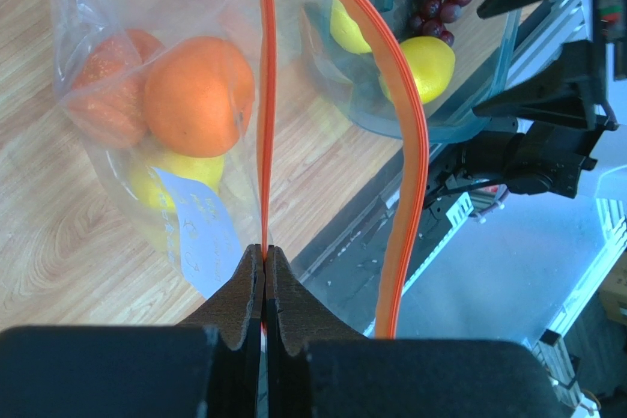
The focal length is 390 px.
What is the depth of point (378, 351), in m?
0.032
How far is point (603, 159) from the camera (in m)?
0.371
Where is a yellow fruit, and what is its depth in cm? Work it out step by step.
Position in the image: (428, 53)
Edges: (422, 37), (443, 92)
Size in pixels = sqrt((443 - 422)^2 + (92 - 37)^2) = 59 px
Physical size ≈ 5.9 cm
Depth = focal length * physical size / size in pixels = 390 * 5.9 / 59 = 39.0 cm
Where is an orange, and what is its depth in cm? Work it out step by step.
Position in the image: (106, 109)
Edges: (102, 143), (123, 36)
Size in pixels = sqrt((123 - 102)^2 + (143 - 36)^2) = 109 px
Physical size ≈ 8.0 cm
Depth = focal length * physical size / size in pixels = 390 * 8.0 / 109 = 28.6 cm
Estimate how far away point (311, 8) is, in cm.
37.2
